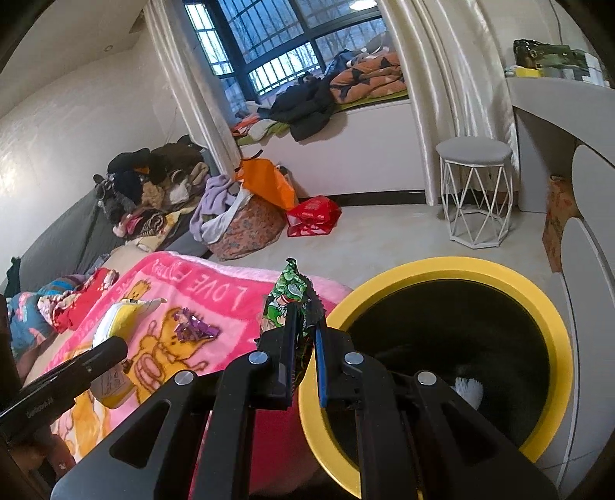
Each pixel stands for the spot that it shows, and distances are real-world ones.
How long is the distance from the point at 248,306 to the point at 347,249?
38.24 inches

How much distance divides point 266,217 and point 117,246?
4.769 feet

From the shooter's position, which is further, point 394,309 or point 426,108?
point 426,108

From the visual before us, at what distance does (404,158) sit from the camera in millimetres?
1208

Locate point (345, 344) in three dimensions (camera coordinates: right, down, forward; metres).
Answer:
(0.016, 0.039, 0.091)

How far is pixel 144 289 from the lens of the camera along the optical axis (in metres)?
0.56

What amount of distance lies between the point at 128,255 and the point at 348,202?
1.51 meters

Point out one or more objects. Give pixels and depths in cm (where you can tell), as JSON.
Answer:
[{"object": "pink teddy-bear blanket", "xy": [214, 297], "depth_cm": 39.5}, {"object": "yellow bin", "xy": [554, 328]}, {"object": "green cartoon wrapper", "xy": [289, 301], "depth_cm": 12.5}]

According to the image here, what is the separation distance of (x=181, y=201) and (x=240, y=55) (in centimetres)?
176.8

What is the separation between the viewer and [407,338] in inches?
10.85

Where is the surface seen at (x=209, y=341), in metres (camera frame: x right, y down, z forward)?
(-0.151, 0.139, 0.323)

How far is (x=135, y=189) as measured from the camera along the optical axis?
1.35 m

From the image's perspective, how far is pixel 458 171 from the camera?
0.88 meters

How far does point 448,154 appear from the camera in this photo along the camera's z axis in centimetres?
77.1

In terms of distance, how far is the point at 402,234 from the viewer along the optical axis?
3.930ft

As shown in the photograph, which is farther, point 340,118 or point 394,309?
point 340,118

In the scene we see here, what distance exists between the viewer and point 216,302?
0.39 meters

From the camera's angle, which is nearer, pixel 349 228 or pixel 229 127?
pixel 349 228
